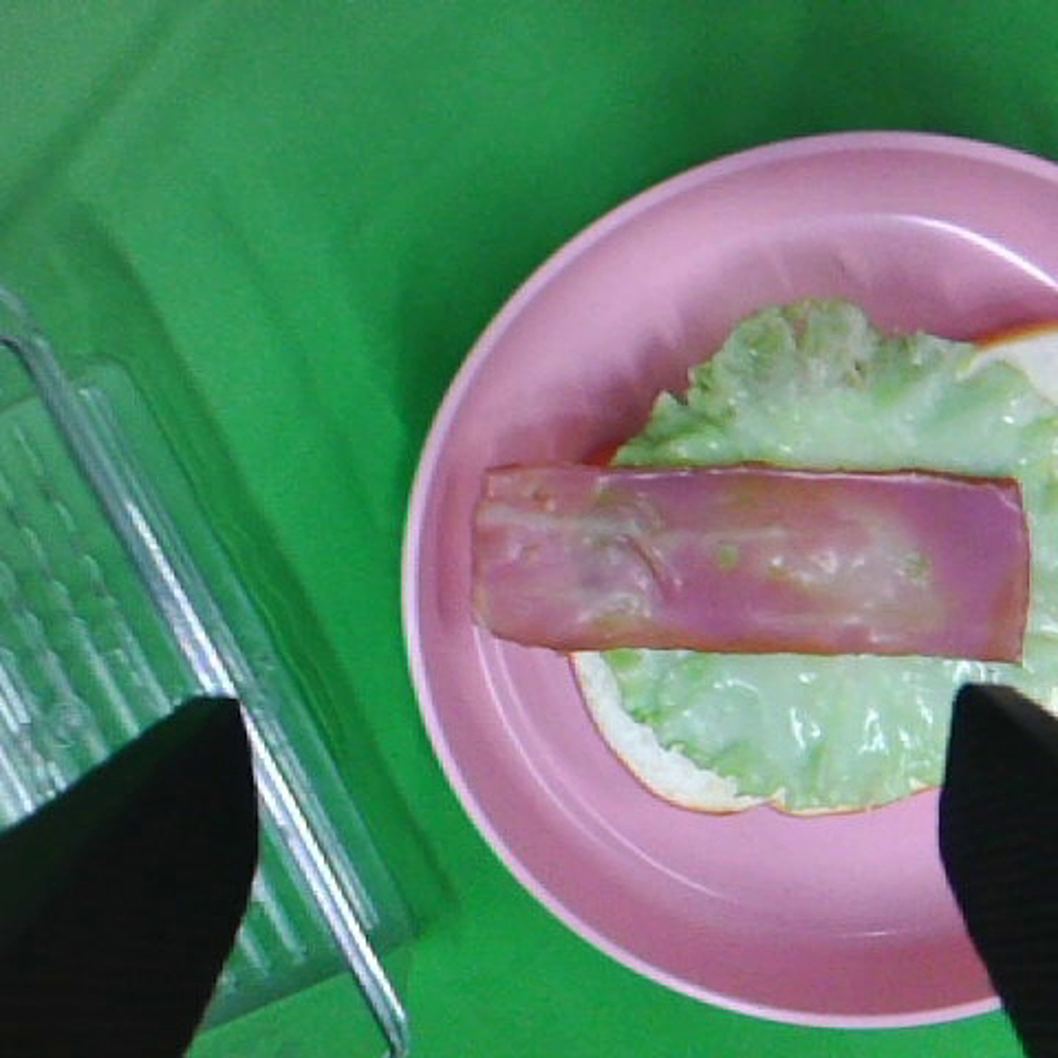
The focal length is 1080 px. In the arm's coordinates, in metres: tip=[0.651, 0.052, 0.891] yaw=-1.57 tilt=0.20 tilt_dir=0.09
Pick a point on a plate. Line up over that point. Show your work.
Plate: at (763, 913)
Spot straight below the gripper: (594, 523)
Error right in the picture ≈ 0.046 m
Error up in the picture ≈ -0.105 m
Picture right, in the arm's axes = (cos(yaw), sin(yaw)) = (cos(-1.57), sin(-1.57)) = (0.001, -1.000)
Picture up, in the arm's axes = (-sin(yaw), cos(yaw)) = (1.000, 0.001)
Move = error right * picture right + error up * picture up = 0.046 * (0.001, -1.000) + (-0.105) * (1.000, 0.001) = (-0.105, -0.046) m
Goal = tip + move = (0.651, 0.052) + (-0.105, -0.046) = (0.546, 0.006) m
Distance to move = sqrt((-0.105)^2 + (-0.046)^2) = 0.115 m
Lined up already (within 0.02 m)? 0.115 >= 0.02, so no
